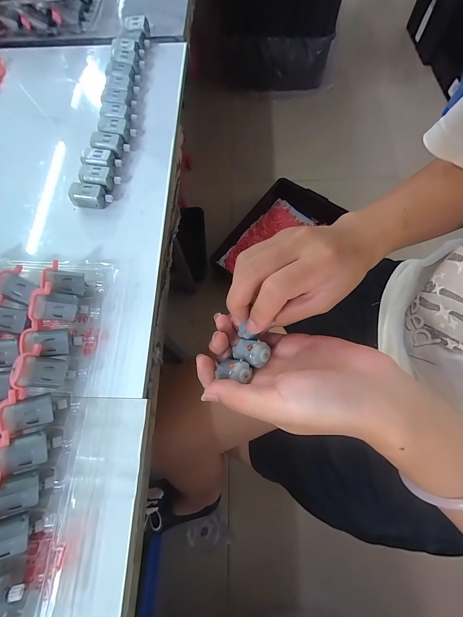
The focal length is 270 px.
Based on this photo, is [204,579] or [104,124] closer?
[104,124]

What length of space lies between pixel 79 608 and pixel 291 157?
79.56 inches

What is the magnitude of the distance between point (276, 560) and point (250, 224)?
1209 millimetres

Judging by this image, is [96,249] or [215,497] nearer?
[96,249]

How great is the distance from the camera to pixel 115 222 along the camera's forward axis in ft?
0.78

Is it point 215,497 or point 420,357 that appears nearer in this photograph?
point 420,357

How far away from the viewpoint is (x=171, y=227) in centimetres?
25.1

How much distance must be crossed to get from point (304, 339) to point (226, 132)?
1.54 m

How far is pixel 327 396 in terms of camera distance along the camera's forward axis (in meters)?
0.15

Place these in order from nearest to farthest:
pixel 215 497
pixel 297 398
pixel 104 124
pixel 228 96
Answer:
pixel 297 398 < pixel 104 124 < pixel 215 497 < pixel 228 96

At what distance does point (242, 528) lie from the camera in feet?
2.44

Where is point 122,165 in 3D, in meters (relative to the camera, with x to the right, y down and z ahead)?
(-0.103, -0.136, 0.254)

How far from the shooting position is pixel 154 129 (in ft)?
0.90

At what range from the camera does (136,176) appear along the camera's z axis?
0.822 feet

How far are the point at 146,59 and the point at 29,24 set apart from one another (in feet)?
0.53

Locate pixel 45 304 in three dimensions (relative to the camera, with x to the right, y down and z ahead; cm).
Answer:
(-12.5, -0.3, 18.1)

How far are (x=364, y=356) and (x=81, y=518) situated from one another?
0.662 ft

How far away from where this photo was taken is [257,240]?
3.712 feet

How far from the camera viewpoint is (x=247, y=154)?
158.2cm

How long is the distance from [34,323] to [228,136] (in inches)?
61.94

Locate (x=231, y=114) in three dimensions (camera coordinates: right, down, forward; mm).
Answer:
(-1, -978, 1355)

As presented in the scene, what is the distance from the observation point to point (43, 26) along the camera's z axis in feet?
1.06

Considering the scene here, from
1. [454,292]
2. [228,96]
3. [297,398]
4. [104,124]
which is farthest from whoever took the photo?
[228,96]
